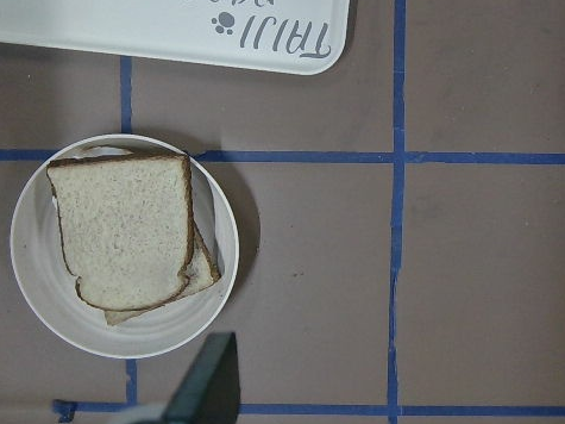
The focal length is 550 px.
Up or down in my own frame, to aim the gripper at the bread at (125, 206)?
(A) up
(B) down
B

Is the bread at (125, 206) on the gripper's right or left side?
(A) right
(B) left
B

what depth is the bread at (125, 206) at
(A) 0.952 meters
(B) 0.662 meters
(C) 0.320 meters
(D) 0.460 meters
D

